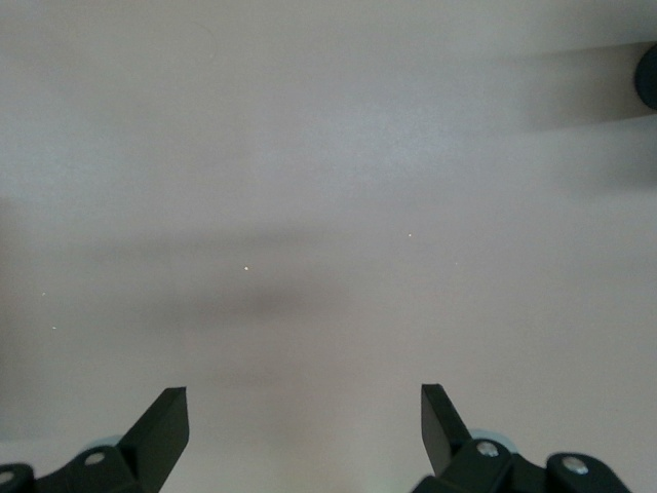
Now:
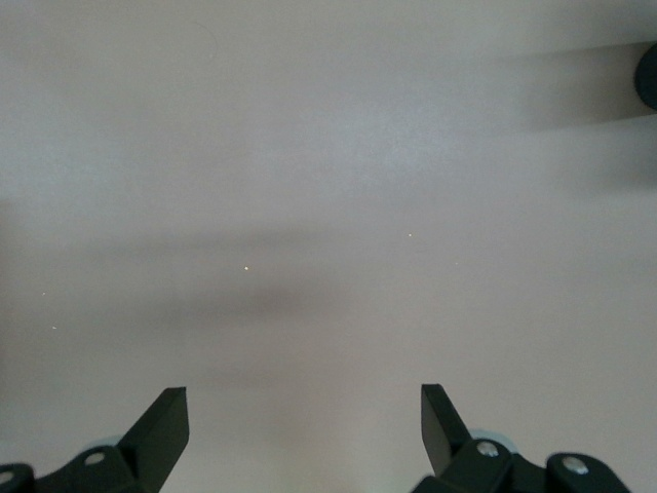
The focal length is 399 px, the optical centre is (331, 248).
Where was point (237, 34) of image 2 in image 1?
[237, 34]
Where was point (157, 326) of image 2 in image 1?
[157, 326]
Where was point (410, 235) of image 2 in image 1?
[410, 235]
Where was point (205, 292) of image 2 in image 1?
[205, 292]
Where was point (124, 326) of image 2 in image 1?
[124, 326]
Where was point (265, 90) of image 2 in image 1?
[265, 91]
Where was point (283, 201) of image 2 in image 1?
[283, 202]
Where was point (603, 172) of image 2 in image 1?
[603, 172]
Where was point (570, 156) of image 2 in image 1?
[570, 156]
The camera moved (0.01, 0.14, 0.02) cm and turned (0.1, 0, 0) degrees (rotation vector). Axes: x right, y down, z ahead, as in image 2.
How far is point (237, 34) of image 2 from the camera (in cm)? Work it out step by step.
In image 1: (237, 34)
Lens distortion: small
Without the rotation = (237, 34) rotated by (-0.1, 0, 0) degrees = (237, 35)
Disparity in y = 35 - 34 = 1 px, too small to triangulate
Depth ≈ 53.7 cm
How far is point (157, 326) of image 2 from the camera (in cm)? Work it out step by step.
In image 1: (157, 326)
Lens distortion: small
Without the rotation = (157, 326) rotated by (-0.1, 0, 0) degrees = (157, 327)
Disparity in y = 327 - 326 = 1 px, too small to triangulate
Depth ≈ 60.8 cm
